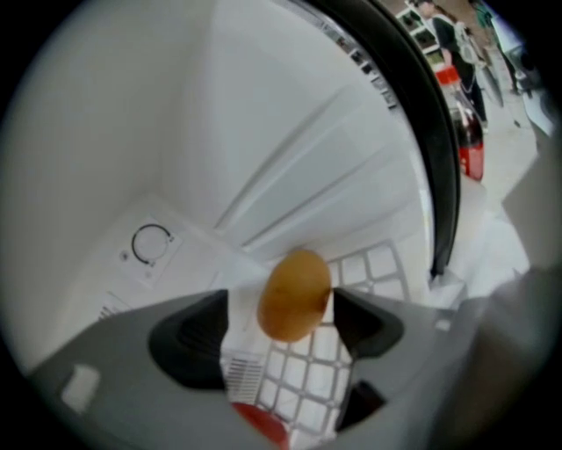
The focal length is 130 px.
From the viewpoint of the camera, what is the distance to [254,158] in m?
0.08

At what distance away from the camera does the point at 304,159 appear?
0.08 metres

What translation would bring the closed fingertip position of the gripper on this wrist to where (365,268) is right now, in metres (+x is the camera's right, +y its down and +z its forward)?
(0.073, -0.011, 0.003)

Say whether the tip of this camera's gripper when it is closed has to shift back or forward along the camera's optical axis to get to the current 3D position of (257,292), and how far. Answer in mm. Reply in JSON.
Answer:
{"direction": "forward", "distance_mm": 57}

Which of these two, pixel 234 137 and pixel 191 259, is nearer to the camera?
pixel 234 137

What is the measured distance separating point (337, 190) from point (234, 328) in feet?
0.58

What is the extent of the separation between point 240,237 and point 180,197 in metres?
0.08

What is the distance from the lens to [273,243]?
0.15 meters

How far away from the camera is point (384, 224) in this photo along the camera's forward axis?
99mm

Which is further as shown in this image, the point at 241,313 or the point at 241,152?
the point at 241,313

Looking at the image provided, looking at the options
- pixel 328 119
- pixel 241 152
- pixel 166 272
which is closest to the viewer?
pixel 328 119

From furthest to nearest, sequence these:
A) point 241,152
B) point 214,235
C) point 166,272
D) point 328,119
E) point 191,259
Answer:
point 214,235 → point 191,259 → point 166,272 → point 241,152 → point 328,119

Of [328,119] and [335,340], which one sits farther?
[335,340]

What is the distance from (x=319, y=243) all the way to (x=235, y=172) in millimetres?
103

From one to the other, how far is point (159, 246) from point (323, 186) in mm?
169

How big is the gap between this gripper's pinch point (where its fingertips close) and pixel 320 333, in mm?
59

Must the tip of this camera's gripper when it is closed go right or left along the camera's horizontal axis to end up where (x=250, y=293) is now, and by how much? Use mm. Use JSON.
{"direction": "left", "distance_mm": 49}

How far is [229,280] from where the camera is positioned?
0.15 metres

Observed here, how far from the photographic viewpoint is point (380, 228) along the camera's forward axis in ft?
0.34

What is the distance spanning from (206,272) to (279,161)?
0.14 meters

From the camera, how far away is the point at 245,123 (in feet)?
0.22

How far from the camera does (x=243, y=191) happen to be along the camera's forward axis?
105mm

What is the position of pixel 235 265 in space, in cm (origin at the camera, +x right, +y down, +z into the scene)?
(-6.0, 5.3, 16.2)

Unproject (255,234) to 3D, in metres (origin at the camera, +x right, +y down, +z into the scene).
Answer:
(-0.028, 0.010, 0.143)

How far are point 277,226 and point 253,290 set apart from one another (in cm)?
9.9

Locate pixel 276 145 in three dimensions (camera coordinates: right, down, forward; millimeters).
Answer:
(-4, -50, 75)

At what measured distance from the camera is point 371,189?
8.1cm
